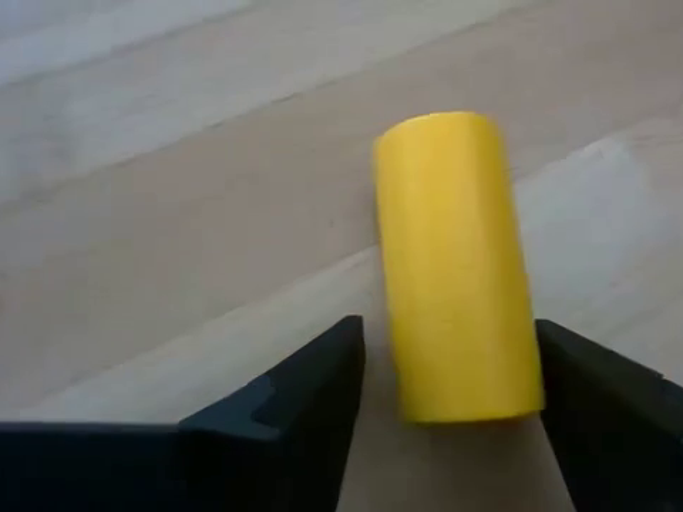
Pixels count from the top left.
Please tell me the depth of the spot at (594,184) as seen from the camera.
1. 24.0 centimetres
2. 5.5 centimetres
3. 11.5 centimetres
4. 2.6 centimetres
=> 3. 11.5 centimetres
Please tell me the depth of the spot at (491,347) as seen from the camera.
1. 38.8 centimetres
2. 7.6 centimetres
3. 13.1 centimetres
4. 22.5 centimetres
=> 2. 7.6 centimetres
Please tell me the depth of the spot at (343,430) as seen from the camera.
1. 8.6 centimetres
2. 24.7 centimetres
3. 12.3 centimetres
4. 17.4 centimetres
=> 1. 8.6 centimetres
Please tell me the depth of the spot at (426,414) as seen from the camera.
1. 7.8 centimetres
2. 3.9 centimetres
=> 1. 7.8 centimetres
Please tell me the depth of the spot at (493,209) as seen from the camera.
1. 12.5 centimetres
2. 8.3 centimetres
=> 2. 8.3 centimetres
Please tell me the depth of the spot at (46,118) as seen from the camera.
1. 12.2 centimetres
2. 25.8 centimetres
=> 1. 12.2 centimetres
